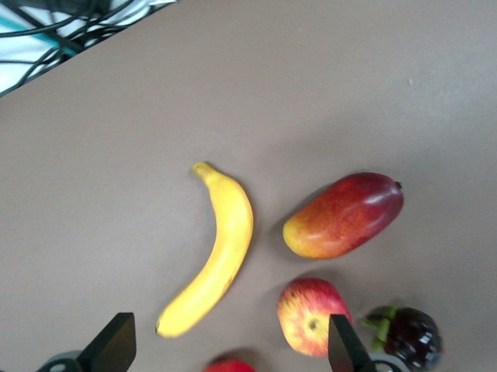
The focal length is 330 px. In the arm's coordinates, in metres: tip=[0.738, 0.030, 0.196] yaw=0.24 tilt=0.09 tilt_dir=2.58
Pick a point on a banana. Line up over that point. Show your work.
Banana: at (215, 251)
Where the gripper would land: (255, 258)
Offset right in the image ≈ -0.039 m
Offset up in the image ≈ 0.013 m
Image right, in the arm's axes = (cos(yaw), sin(yaw)) = (cos(0.24), sin(0.24)) = (0.971, 0.238)
Image up, in the arm's axes = (-sin(yaw), cos(yaw)) = (-0.238, 0.971)
Move = offset right × image right + offset up × image up = -0.039 × (0.971, 0.238) + 0.013 × (-0.238, 0.971) = (-0.041, 0.003) m
Goal = tip + move = (0.738, 0.030) + (-0.041, 0.003) = (0.697, 0.033) m
Distance to move = √((-0.041)² + 0.003²) = 0.041 m
Lined up to begin with (within 0.02 m)? 0.041 ≥ 0.02, so no
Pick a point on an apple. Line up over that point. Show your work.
Apple: at (310, 315)
Where the gripper would land: (255, 258)
Offset right in the image ≈ 0.054 m
Offset up in the image ≈ -0.042 m
Image right, in the arm's axes = (cos(yaw), sin(yaw)) = (cos(0.24), sin(0.24)) = (0.971, 0.238)
Image up, in the arm's axes = (-sin(yaw), cos(yaw)) = (-0.238, 0.971)
Move = offset right × image right + offset up × image up = 0.054 × (0.971, 0.238) + (-0.042) × (-0.238, 0.971) = (0.062, -0.028) m
Goal = tip + move = (0.738, 0.030) + (0.062, -0.028) = (0.800, 0.002) m
Distance to move = √(0.062² + (-0.028)²) = 0.068 m
Lined up to begin with (within 0.02 m)? 0.068 ≥ 0.02, so no
